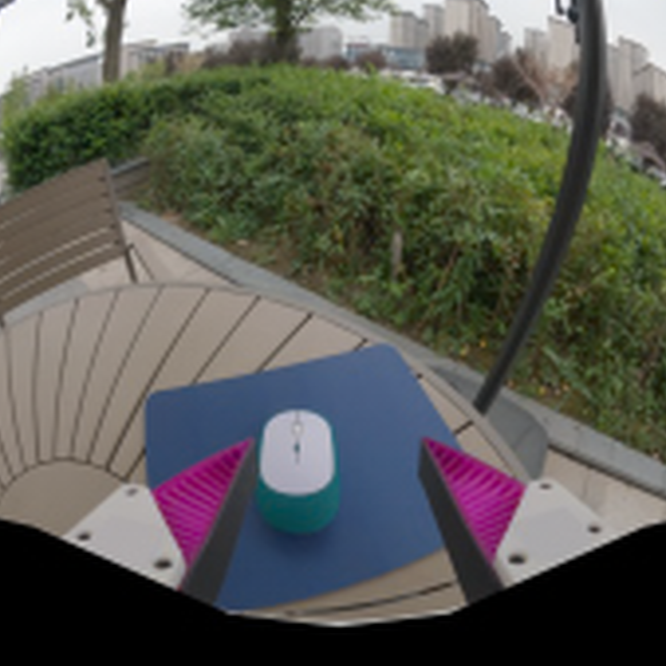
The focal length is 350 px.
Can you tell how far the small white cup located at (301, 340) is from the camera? I don't see a small white cup.
Checking: how far is the mat located at (352, 427) from my camera right now? 278 mm
Estimate depth: the mouse. 195 mm
